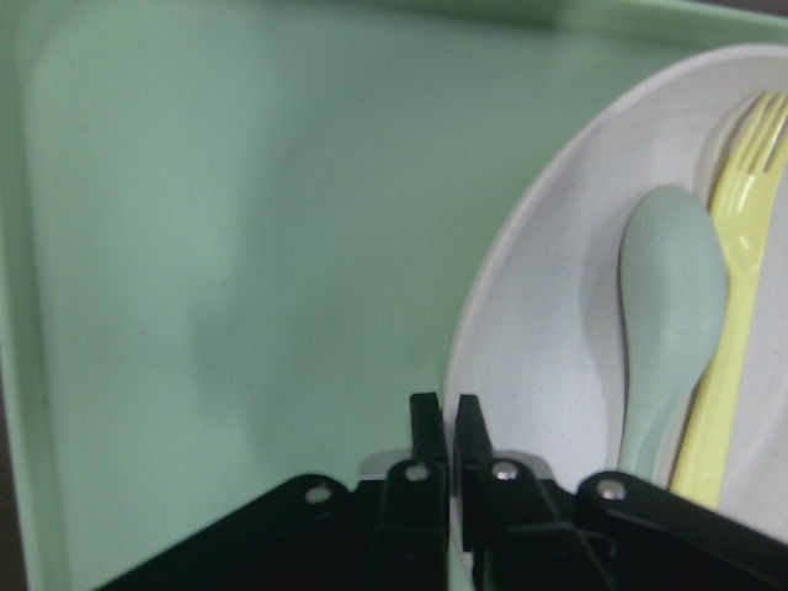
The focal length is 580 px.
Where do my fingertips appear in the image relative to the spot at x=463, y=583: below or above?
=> Above.
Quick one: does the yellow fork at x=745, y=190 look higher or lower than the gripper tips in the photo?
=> Higher.
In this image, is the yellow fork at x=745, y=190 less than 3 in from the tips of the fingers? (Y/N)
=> N.
